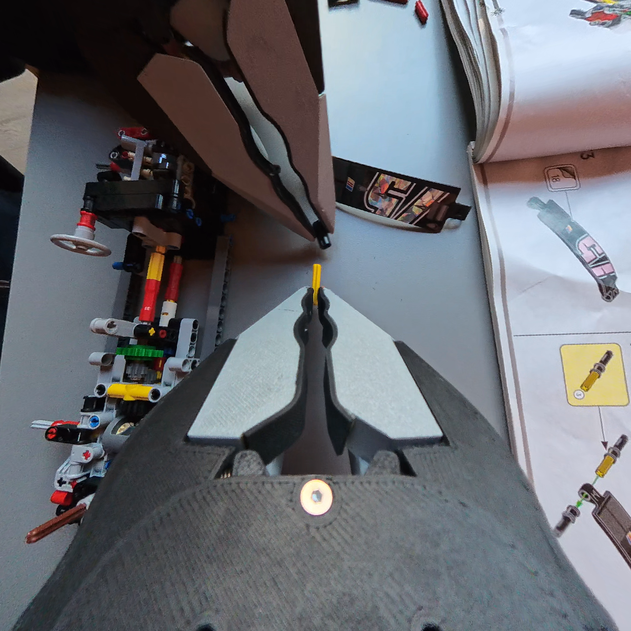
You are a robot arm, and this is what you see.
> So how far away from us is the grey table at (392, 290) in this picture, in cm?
15.6 cm
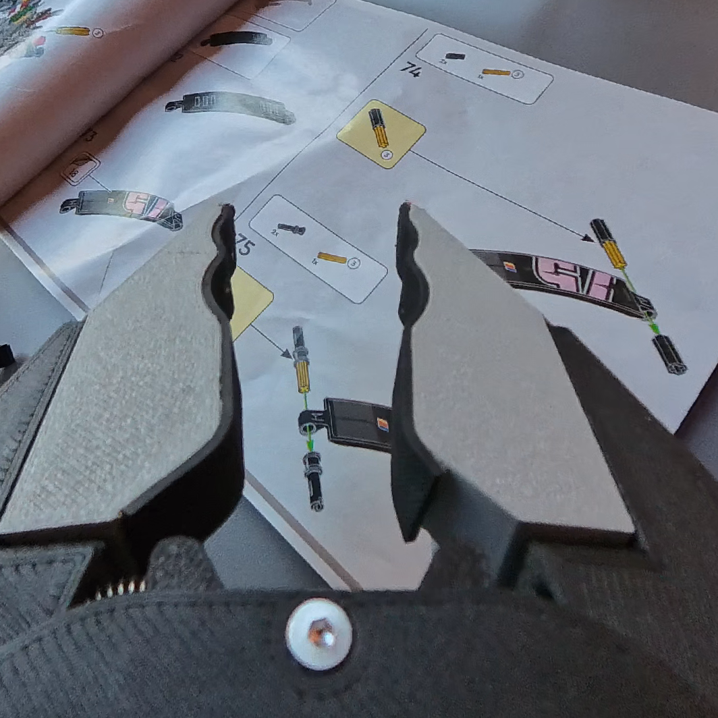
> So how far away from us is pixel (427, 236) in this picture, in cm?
11.7 cm
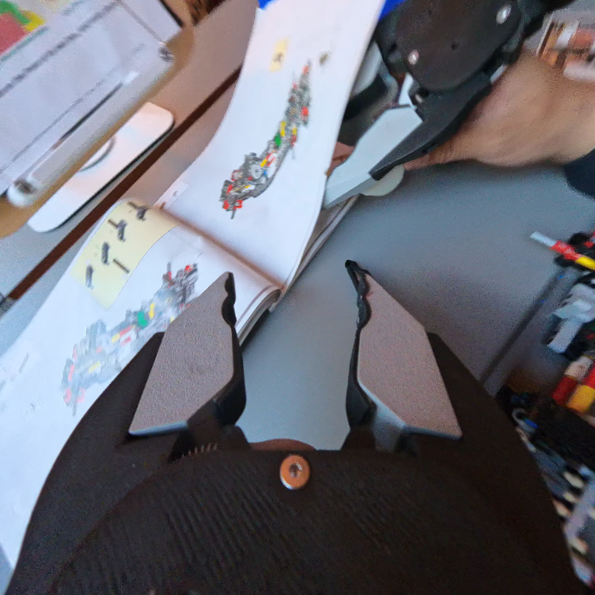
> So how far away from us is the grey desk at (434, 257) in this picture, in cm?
21.1 cm
